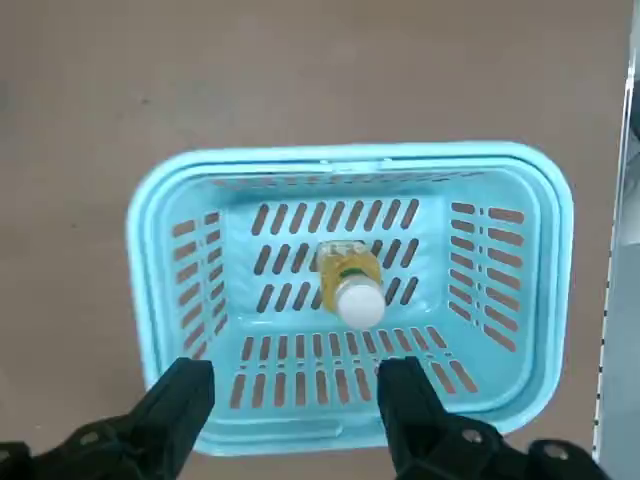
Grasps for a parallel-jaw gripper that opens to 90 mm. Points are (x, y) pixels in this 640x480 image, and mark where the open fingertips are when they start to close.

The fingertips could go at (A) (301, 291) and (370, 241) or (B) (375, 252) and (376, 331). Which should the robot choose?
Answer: B

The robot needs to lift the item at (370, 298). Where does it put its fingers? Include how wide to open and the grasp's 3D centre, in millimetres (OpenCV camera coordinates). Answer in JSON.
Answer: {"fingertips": [[305, 293], [402, 289]], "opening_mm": 84, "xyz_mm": [27, 41, 334]}

